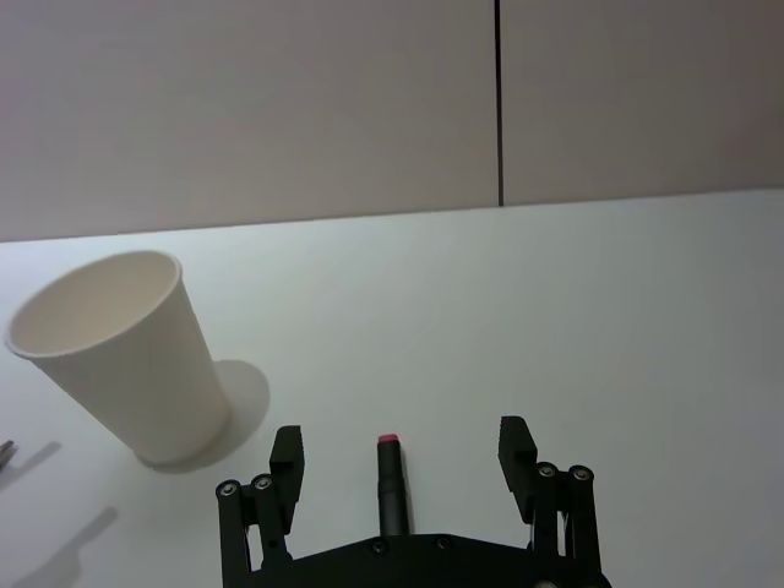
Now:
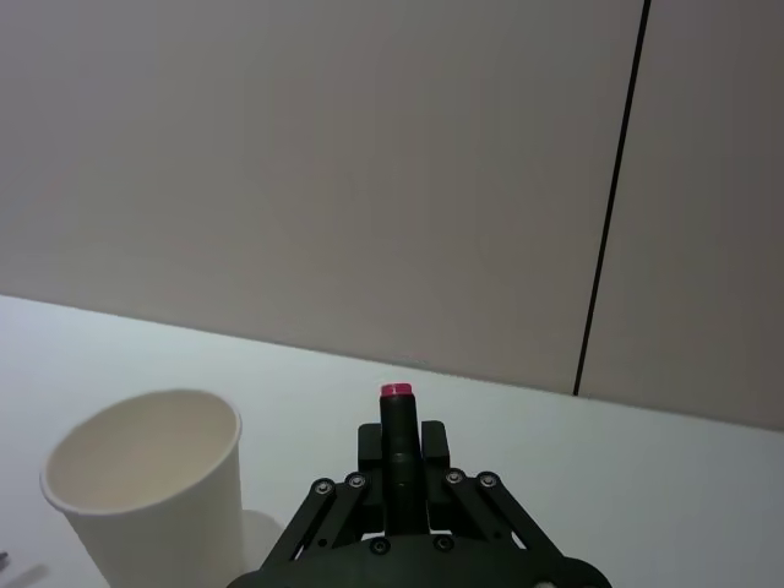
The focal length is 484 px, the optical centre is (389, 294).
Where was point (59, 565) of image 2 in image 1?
[68, 440]
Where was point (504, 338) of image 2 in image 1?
[426, 167]
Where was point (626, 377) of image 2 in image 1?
[541, 178]
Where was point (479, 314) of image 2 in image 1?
[398, 148]
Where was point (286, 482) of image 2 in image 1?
[251, 332]
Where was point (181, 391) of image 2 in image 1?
[122, 257]
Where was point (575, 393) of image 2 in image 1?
[500, 204]
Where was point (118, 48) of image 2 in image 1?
out of view
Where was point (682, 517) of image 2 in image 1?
[595, 277]
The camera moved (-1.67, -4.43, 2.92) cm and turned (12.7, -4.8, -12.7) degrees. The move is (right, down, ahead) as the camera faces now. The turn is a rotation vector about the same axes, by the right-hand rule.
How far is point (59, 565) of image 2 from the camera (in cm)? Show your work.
In image 1: (68, 440)
Lens distortion: small
Without the rotation = (68, 440) rotated by (-12.7, 4.8, 12.7) degrees = (65, 480)
Disparity in y = 480 - 565 = -85 px
Pixels from centre = 480 - 294 = 186 px
Depth = (focal length * move down - pixels from centre * move ahead) / disparity = (484 * (-4.43) - 186 * 2.92) / (-85) = (-2144.12 - 543.12) / (-85) = -2687.24 / (-85) = 31.6 cm
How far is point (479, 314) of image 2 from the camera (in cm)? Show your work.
In image 1: (398, 148)
Lens distortion: small
Without the rotation = (398, 148) rotated by (-12.7, 4.8, 12.7) degrees = (457, 268)
Disparity in y = 268 - 314 = -46 px
Pixels from centre = 268 - 294 = -26 px
Depth = (focal length * move down - pixels from centre * move ahead) / disparity = (484 * (-4.43) - (-26) * 2.92) / (-46) = (-2144.12 - (-75.92)) / (-46) = -2068.2 / (-46) = 45.0 cm
